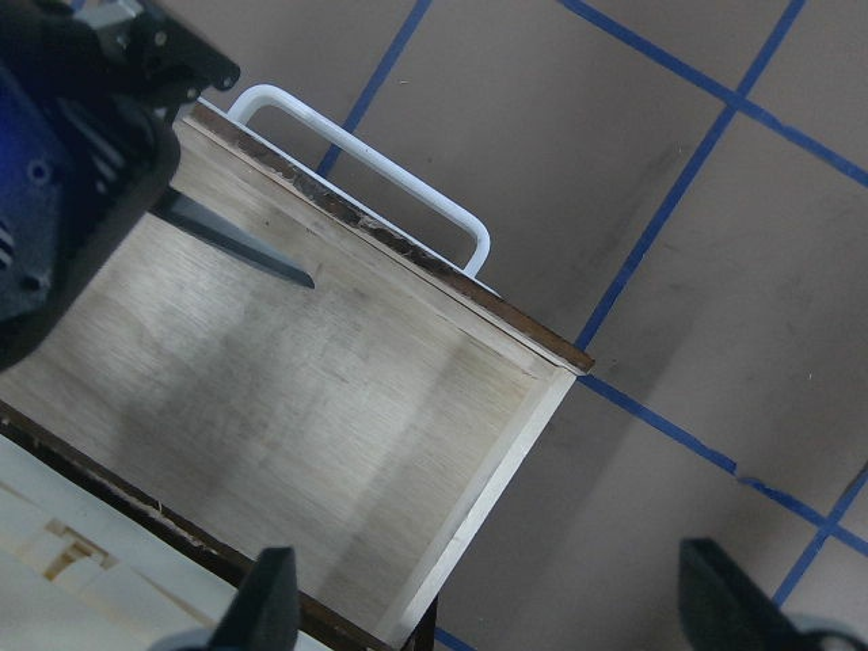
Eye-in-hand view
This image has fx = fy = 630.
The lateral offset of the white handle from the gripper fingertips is 0.11 meters left.
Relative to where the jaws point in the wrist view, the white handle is 0.17 meters up.
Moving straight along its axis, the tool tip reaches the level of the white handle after 0.21 meters.
